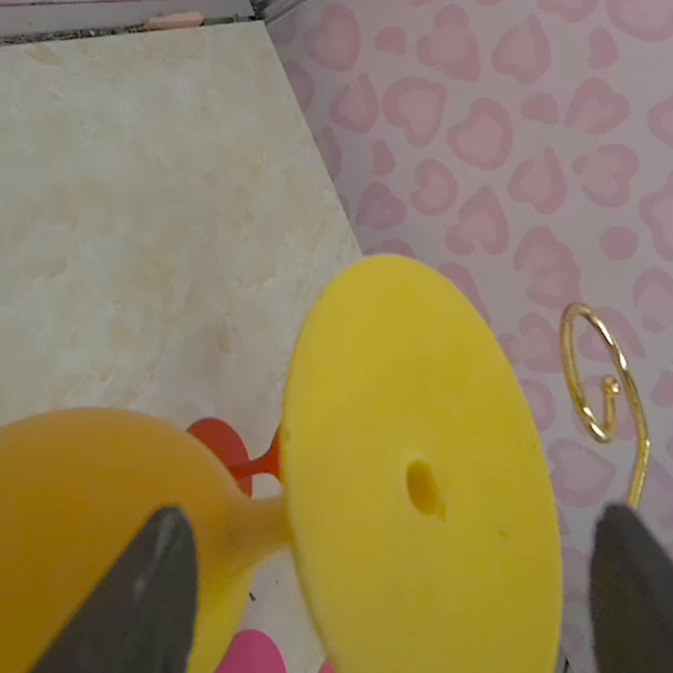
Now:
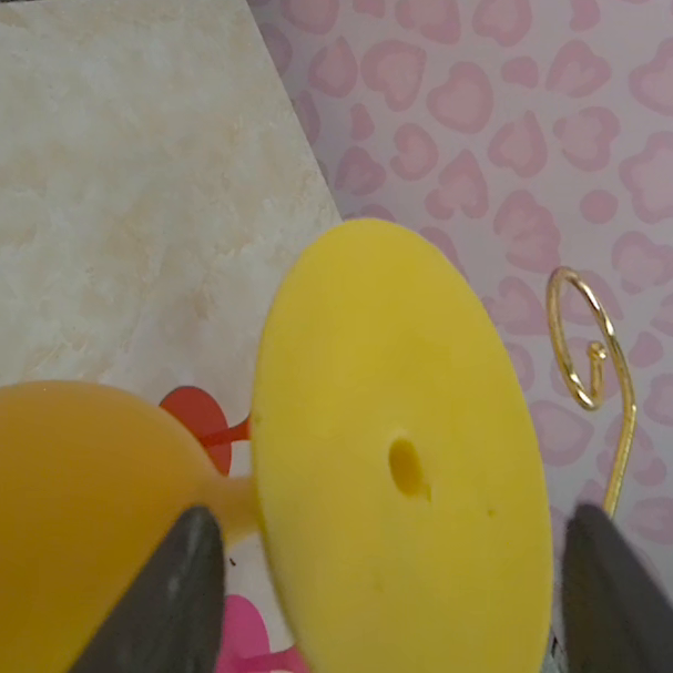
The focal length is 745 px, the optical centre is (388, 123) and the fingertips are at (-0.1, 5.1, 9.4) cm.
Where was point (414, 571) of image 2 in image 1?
[434, 583]
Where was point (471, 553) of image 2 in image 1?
[485, 571]
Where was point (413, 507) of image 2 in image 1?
[428, 525]
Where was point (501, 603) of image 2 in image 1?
[513, 619]
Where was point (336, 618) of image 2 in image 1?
[352, 622]
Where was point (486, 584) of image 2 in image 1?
[499, 601]
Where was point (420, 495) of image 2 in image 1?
[436, 514]
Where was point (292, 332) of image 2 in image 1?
[314, 358]
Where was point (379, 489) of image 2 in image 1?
[397, 507]
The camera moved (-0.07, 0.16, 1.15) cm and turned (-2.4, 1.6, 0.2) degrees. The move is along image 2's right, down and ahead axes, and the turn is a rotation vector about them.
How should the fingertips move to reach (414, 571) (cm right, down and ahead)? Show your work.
Same point in image 1: (434, 583)
Lens distortion: small, but non-square pixels can throw off triangulation
Depth ≈ 11.1 cm
Right of the camera ≈ 0.4 cm
Down from the camera ≈ 6.2 cm
From the fingertips = (right, down, depth) - fingertips = (0.4, 6.2, 11.1) - (-0.1, 5.1, 9.4) = (0.5, 1.1, 1.7) cm
Between the fingers? maybe
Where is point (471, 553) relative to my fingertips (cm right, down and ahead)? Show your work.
Same point in image 1: (485, 571)
Lens distortion: small, but non-square pixels can throw off triangulation
Depth ≈ 12.4 cm
Right of the camera ≈ 1.4 cm
Down from the camera ≈ 6.7 cm
From the fingertips = (right, down, depth) - fingertips = (1.4, 6.7, 12.4) - (-0.1, 5.1, 9.4) = (1.5, 1.6, 3.0) cm
Between the fingers? no
